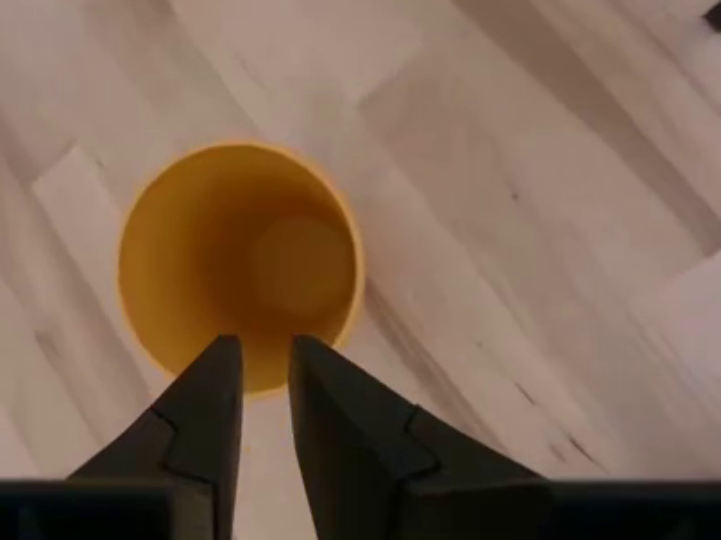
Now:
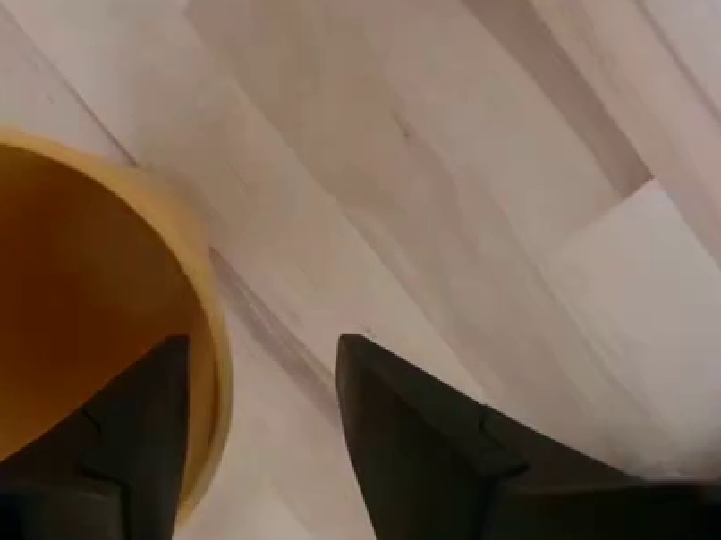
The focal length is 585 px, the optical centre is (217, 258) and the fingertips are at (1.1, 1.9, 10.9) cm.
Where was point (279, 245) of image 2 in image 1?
[412, 273]
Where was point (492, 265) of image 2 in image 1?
[588, 301]
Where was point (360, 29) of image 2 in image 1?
[486, 124]
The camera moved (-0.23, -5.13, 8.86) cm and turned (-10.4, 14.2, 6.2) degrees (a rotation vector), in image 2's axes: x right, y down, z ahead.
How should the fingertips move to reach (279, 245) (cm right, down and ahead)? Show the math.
In image 1: (412, 273)
Lens distortion: small
Corrected for the turn = (412, 273) rotated by (10.4, -14.2, -6.2) degrees = (257, 155)
Shift in y = 155 − 245 = -90 px
Pixels from centre = 155 − 258 = -103 px
Depth = (focal length × move down − pixels from centre × move ahead) ÷ shift = (585 × (-5.13) − (-103) × 8.86) ÷ (-90) = (-3001.05 − (-912.58)) ÷ (-90) = -2088.47 ÷ (-90) = 23.2 cm
Right of the camera = (x − centre x) × depth ÷ focal length = (279 − 217) × 23.2 ÷ 585 = 2.5 cm
Down from the camera = (y − centre y) × depth ÷ focal length = (245 − 258) × 23.2 ÷ 585 = -0.5 cm
From the fingertips = (right, down, depth) − fingertips = (2.5, -0.5, 23.2) − (1.1, 1.9, 10.9) = (1.4, -2.4, 12.3) cm
Between the fingers? no
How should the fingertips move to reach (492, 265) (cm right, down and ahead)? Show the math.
In image 1: (588, 301)
Lens distortion: small
Corrected for the turn = (588, 301) rotated by (10.4, -14.2, -6.2) degrees = (408, 166)
Shift in y = 166 − 265 = -99 px
Pixels from centre = 166 − 258 = -92 px
Depth = (focal length × move down − pixels from centre × move ahead) ÷ shift = (585 × (-5.13) − (-92) × 8.86) ÷ (-99) = (-3001.05 − (-815.12)) ÷ (-99) = -2185.93 ÷ (-99) = 22.1 cm
Right of the camera = (x − centre x) × depth ÷ focal length = (492 − 217) × 22.1 ÷ 585 = 10.4 cm
Down from the camera = (y − centre y) × depth ÷ focal length = (265 − 258) × 22.1 ÷ 585 = 0.3 cm
From the fingertips = (right, down, depth) − fingertips = (10.4, 0.3, 22.1) − (1.1, 1.9, 10.9) = (9.3, -1.6, 11.2) cm
Between the fingers? no
